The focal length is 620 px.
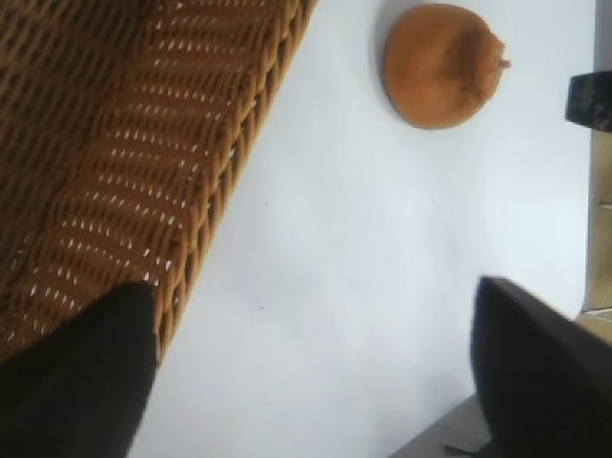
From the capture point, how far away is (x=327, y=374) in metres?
0.461

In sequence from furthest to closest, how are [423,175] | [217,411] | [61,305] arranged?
[423,175], [217,411], [61,305]

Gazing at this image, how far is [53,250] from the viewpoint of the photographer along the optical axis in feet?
0.949

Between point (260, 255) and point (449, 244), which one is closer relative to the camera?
point (260, 255)

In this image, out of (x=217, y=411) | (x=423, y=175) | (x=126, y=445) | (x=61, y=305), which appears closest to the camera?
(x=126, y=445)

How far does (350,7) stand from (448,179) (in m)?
0.175

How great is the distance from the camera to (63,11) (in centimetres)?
27.7

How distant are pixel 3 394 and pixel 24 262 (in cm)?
22.9

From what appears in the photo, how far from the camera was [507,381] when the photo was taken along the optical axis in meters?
0.108

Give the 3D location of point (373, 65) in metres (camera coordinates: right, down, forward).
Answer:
(0.047, -0.116, 0.436)

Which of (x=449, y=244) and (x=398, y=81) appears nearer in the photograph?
(x=398, y=81)

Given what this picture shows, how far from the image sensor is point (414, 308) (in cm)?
51.7

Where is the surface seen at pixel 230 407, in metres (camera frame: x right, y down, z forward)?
(-0.048, 0.113, 0.406)

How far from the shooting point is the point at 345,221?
445 mm

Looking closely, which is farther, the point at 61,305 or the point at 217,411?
the point at 217,411

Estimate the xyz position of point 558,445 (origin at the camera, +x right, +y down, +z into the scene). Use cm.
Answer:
(3.6, 3.0, 9.0)

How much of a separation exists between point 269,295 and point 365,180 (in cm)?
11.2

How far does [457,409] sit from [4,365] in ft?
1.792

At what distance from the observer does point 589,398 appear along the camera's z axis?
0.259 ft

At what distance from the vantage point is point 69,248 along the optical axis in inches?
11.23

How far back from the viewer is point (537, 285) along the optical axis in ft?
2.141

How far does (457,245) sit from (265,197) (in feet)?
0.720

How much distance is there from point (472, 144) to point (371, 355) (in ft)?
0.651
